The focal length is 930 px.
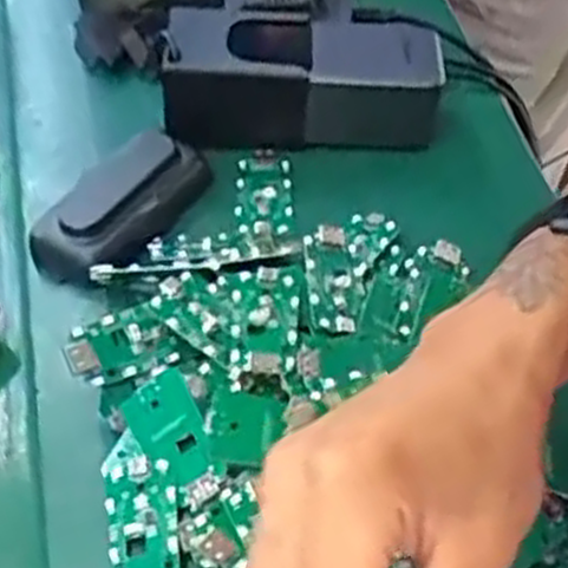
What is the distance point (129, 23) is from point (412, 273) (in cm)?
26.0

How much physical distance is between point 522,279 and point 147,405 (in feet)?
0.591

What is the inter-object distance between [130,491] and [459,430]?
183 mm

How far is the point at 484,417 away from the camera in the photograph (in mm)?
270

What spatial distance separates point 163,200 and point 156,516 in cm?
18.7

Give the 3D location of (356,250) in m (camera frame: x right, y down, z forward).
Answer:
(0.038, -0.017, 0.492)

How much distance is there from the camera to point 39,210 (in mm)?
511

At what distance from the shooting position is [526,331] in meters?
0.300

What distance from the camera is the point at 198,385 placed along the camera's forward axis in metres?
0.417

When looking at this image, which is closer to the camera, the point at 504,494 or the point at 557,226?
the point at 504,494

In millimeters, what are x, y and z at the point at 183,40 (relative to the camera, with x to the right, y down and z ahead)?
(-56, -135, 526)

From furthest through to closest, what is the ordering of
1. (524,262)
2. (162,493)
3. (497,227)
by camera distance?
(497,227) > (162,493) > (524,262)

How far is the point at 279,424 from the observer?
40.1 cm

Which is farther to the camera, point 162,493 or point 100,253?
point 100,253

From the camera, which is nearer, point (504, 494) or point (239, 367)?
point (504, 494)

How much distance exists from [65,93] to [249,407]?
289 millimetres

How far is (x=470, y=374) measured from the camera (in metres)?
0.283

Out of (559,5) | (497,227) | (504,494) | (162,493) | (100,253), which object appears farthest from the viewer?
(559,5)

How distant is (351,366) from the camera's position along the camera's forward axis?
42.4 cm

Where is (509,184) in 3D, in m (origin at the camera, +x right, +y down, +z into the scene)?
(0.140, -0.061, 0.589)

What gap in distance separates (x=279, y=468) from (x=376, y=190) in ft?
1.027

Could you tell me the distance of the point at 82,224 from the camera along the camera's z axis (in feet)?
1.570

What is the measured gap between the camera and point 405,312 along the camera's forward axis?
46.6cm
